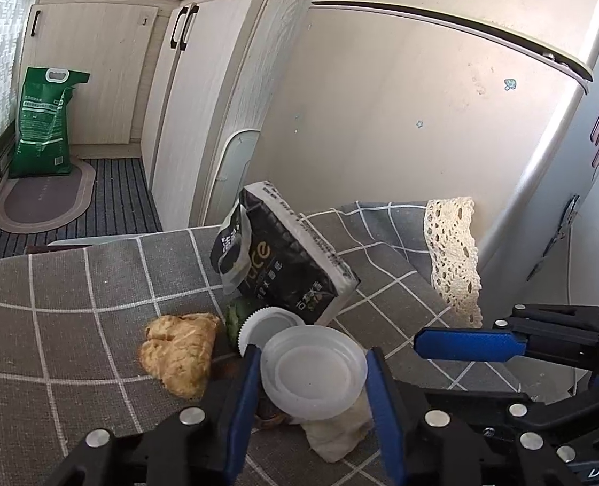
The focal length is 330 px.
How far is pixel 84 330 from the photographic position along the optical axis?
0.397 feet

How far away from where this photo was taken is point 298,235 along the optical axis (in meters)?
0.144

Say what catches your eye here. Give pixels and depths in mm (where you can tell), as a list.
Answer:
- grey checked tablecloth (49, 335): 105 mm
- fridge (423, 105): 266 mm
- small ridged white cap (265, 324): 133 mm
- green bag (44, 132)
- tilted black packet (284, 255): 145 mm
- white plastic cup (313, 380): 107 mm

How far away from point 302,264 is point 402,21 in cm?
29.7

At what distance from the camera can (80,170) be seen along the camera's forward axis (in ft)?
3.528

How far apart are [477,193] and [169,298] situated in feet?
0.765

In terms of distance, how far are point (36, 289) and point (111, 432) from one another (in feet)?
0.320

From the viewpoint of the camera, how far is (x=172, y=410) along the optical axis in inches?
4.43

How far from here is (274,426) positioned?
0.122 metres

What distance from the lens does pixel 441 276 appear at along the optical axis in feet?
0.795

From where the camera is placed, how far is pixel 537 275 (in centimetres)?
50.3

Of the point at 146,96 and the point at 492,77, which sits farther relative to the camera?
the point at 146,96

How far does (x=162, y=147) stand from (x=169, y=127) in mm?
94

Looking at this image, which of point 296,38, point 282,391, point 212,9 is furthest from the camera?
point 212,9

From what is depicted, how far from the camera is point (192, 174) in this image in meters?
0.604

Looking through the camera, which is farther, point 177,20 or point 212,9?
point 177,20

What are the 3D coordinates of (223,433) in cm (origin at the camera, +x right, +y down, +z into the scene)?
(-2.0, 4.7, 7.1)

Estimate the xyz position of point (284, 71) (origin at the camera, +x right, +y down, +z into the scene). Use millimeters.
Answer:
(-25, -267, 461)
